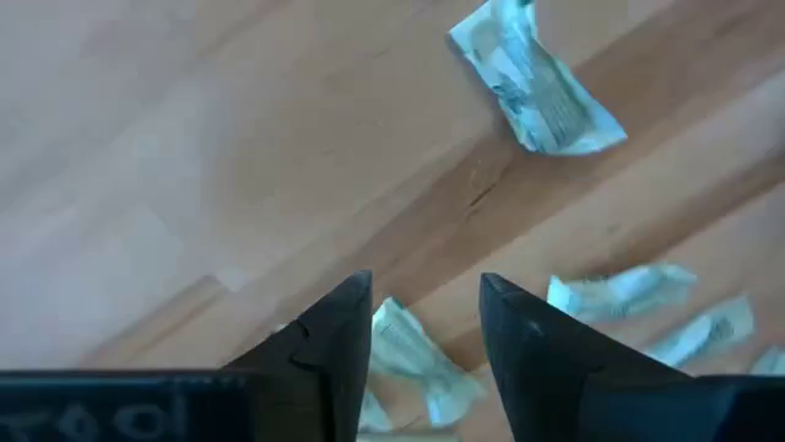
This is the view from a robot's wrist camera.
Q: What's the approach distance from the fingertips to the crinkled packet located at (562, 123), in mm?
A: 37 millimetres or so.
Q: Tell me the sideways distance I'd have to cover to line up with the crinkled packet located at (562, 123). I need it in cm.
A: For the crinkled packet located at (562, 123): 4 centimetres right.
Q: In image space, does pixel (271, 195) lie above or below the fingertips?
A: Pixel (271, 195) appears above the fingertips in the camera image.
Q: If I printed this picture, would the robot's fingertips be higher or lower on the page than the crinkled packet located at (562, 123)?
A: The robot's fingertips are lower in the picture.
